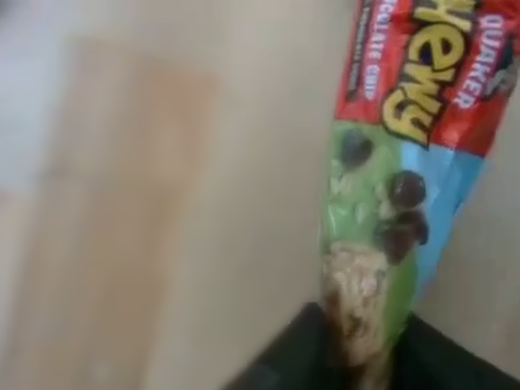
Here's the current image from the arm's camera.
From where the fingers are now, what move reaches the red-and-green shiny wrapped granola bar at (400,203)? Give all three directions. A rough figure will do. 1 centimeter right / 3 centimeters up / 2 centimeters back.
